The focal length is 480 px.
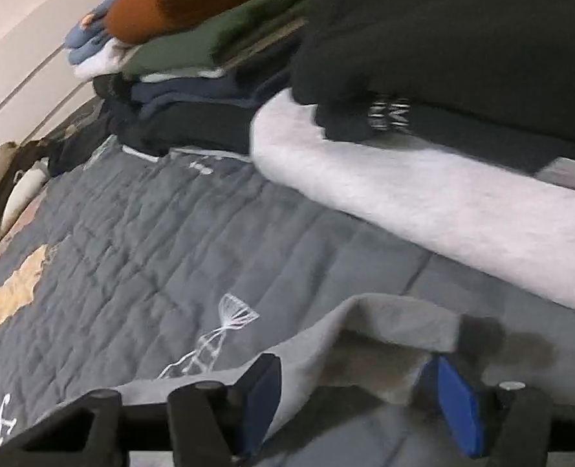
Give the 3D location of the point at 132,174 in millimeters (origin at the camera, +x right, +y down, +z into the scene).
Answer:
(-256, -96, 758)

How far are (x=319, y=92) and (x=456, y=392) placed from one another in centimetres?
19.3

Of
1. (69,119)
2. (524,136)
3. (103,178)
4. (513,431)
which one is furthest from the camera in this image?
(69,119)

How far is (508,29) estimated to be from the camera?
0.536 ft

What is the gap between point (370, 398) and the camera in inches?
8.24

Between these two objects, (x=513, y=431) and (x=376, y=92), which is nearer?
(x=513, y=431)

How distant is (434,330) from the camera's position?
0.151 metres

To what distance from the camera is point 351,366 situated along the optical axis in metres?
0.202

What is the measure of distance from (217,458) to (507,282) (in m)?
0.167

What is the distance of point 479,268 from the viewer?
20.7 cm

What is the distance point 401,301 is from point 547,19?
122 mm

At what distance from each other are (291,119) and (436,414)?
238 millimetres

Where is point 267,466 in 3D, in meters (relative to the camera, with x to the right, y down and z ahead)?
(-0.013, 0.113, 0.218)

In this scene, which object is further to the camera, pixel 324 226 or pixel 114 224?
pixel 114 224

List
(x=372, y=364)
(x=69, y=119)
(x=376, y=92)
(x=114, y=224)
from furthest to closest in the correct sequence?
1. (x=69, y=119)
2. (x=114, y=224)
3. (x=376, y=92)
4. (x=372, y=364)

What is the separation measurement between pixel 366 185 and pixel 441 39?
0.320 feet

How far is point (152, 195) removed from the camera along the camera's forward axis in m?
0.605

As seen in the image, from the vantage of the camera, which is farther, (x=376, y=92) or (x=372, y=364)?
(x=376, y=92)

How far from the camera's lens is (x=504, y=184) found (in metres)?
0.198

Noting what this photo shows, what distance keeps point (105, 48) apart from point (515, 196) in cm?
63.1

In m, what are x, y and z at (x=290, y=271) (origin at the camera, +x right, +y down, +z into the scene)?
(0.002, 0.025, 0.315)

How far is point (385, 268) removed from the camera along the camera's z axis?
0.864 ft

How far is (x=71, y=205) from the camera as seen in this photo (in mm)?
925
